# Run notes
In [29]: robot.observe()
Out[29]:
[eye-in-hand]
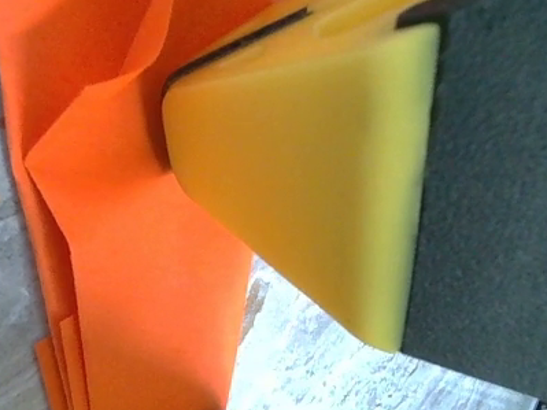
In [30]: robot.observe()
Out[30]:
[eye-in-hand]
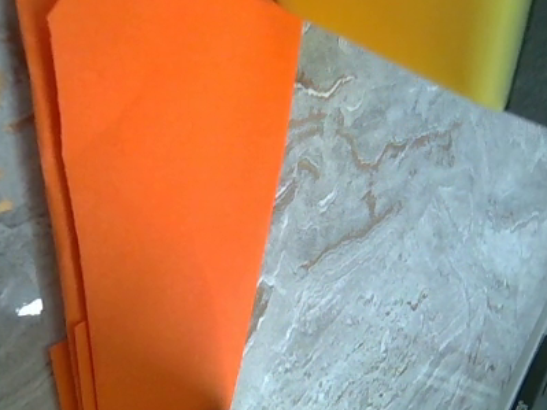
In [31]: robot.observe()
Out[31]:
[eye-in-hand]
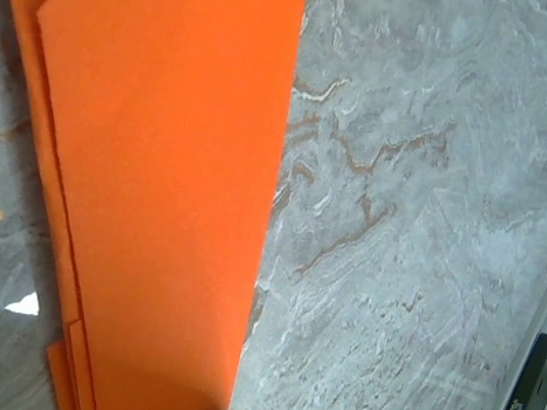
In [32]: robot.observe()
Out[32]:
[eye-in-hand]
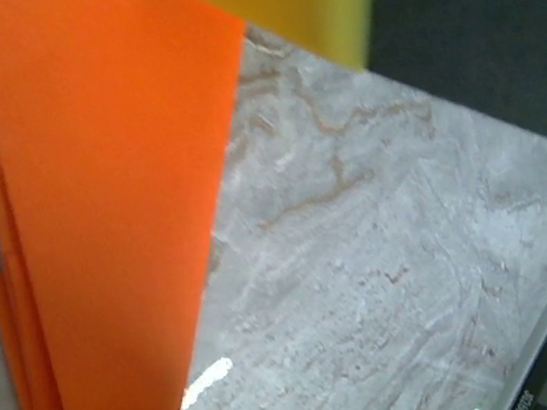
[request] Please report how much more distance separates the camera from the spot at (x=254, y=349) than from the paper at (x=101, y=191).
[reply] 1.5 inches farther.
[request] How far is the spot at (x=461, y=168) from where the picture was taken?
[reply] About 7.8 inches from the camera.
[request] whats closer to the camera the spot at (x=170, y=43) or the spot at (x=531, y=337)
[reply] Closer: the spot at (x=170, y=43)
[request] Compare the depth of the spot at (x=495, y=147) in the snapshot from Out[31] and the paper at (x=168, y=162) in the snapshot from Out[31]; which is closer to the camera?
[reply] The paper at (x=168, y=162) in the snapshot from Out[31] sits closer.
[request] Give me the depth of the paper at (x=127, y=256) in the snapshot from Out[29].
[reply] The paper at (x=127, y=256) in the snapshot from Out[29] sits about 2.9 inches away.
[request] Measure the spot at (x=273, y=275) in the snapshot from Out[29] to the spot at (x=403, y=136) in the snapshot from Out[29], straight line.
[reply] Looks like 2.4 inches.
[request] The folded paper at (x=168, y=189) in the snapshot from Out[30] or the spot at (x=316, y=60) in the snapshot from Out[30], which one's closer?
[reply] Looks like the folded paper at (x=168, y=189) in the snapshot from Out[30].
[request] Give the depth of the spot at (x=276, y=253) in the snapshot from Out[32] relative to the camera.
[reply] It's about 4.7 inches away.
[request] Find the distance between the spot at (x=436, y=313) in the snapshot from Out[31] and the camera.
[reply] It's roughly 7.6 inches from the lens.
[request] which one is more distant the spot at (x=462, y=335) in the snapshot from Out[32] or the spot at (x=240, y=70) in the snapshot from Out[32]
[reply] Farther: the spot at (x=462, y=335) in the snapshot from Out[32]
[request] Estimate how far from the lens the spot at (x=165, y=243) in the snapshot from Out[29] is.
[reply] I'd say 3.1 inches.
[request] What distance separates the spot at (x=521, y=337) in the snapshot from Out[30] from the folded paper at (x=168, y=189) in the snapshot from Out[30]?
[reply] It's about 12.3 inches.
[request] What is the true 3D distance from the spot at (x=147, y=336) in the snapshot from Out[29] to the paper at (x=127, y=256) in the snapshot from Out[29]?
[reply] Around 0.5 inches, point to point.
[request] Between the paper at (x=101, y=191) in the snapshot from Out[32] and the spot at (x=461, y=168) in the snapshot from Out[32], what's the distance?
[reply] ~6.0 inches
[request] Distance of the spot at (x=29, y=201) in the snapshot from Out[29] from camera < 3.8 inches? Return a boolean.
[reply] true
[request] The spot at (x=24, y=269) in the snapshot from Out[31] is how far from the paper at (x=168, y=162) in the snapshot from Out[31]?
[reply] 0.9 inches
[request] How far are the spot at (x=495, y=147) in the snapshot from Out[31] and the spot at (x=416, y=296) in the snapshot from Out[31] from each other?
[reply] 3.2 inches or so.
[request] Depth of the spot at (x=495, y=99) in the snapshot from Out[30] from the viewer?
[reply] Depth: 2.8 inches.
